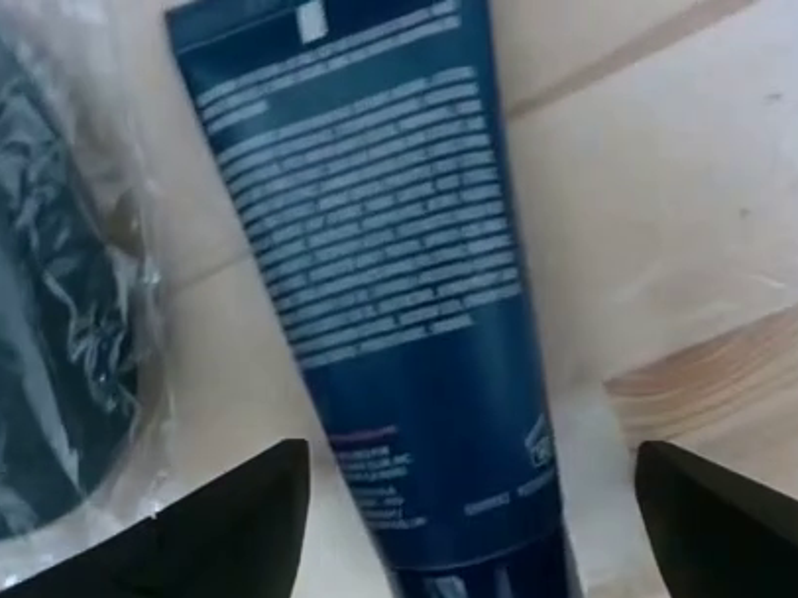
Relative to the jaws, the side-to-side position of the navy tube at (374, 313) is 1.6 cm to the left.
